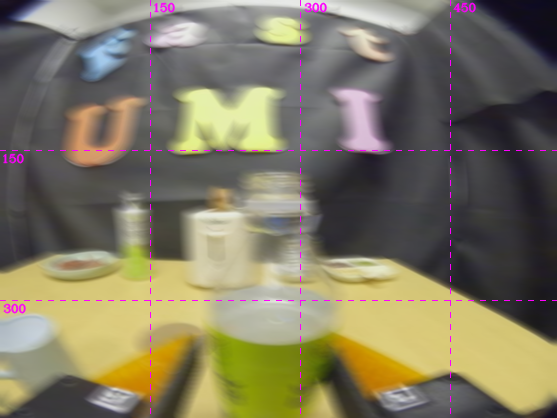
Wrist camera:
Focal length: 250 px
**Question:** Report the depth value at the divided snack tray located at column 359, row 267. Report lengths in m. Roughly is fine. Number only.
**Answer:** 0.54

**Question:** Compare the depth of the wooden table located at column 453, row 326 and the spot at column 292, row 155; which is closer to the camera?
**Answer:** wooden table located at column 453, row 326

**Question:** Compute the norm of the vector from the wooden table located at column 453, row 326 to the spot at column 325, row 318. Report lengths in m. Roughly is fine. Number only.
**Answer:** 0.33

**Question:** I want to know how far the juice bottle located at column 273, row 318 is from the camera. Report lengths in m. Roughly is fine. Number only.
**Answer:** 0.09

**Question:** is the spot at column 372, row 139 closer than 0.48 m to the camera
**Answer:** no

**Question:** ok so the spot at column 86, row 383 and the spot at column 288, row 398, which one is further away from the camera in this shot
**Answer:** spot at column 288, row 398

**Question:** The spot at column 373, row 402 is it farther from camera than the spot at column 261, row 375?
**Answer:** no

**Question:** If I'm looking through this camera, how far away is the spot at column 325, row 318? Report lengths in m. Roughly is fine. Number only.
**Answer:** 0.09

